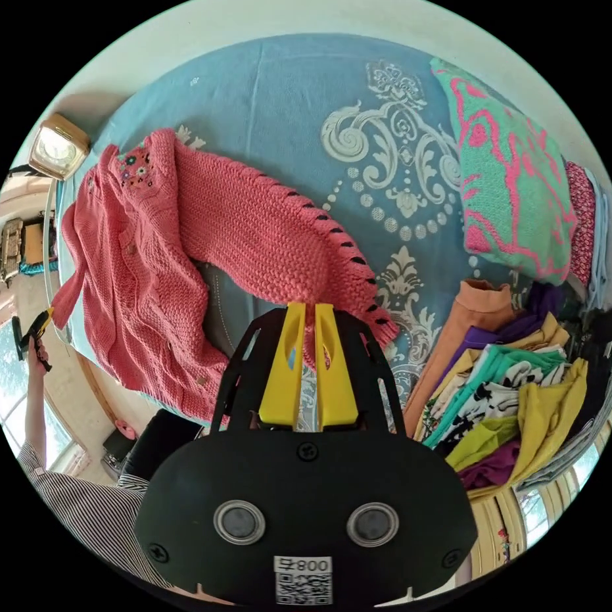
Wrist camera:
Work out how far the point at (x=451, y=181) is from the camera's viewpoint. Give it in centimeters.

15.2 cm

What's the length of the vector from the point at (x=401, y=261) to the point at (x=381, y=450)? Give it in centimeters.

19.1 cm

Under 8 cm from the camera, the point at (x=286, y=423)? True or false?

true

